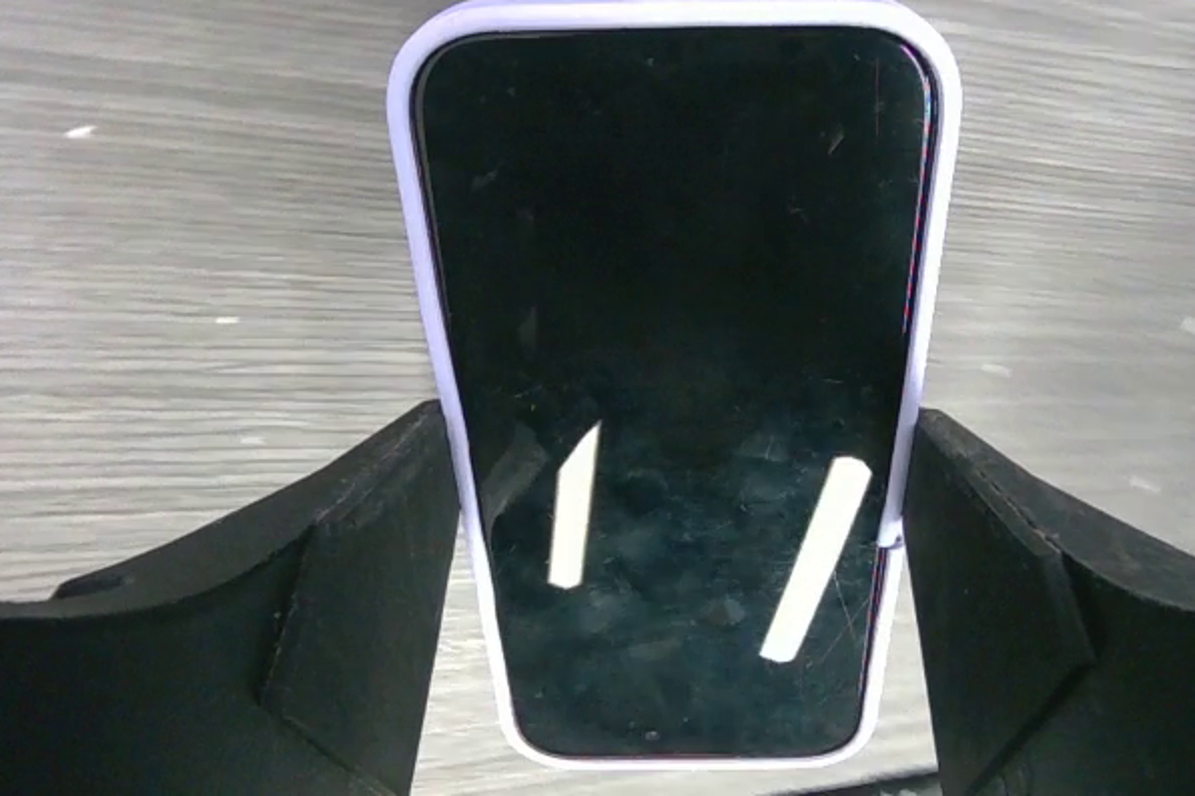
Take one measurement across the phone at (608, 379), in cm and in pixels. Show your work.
Physical size ≈ 7.3 cm
Opposite edges: (436, 379), (921, 379)
Apparent size = 921 - 436 = 485 px
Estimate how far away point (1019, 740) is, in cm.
8.9
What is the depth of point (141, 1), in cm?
16.0
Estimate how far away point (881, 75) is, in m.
0.108
